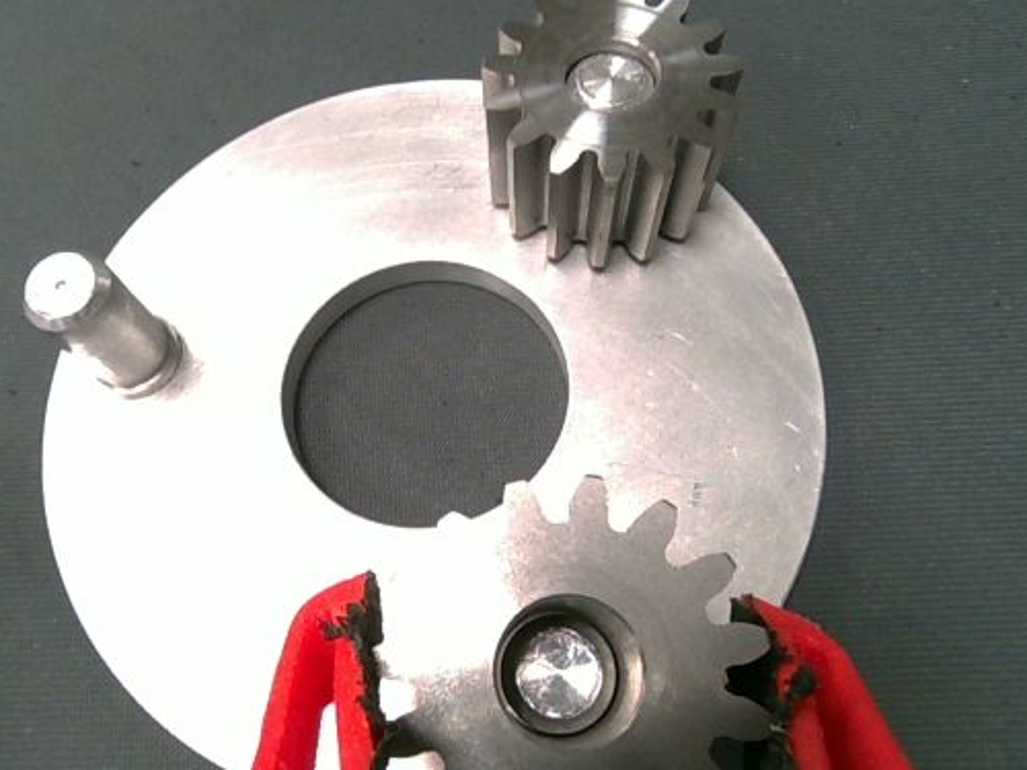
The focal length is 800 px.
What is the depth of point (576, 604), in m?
0.082
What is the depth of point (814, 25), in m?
0.171
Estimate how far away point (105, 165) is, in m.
0.166
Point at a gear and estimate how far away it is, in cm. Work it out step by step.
Pixel: (609, 95)
Edges: (487, 135), (735, 115)
Size in pixels = sqrt((735 - 487)**2 + (135 - 115)**2) = 249 px
Actual size ~ 3.9 cm
Distance from the camera = focal length * actual size / size in pixels = 800 * 3.9 / 249 = 12.5 cm
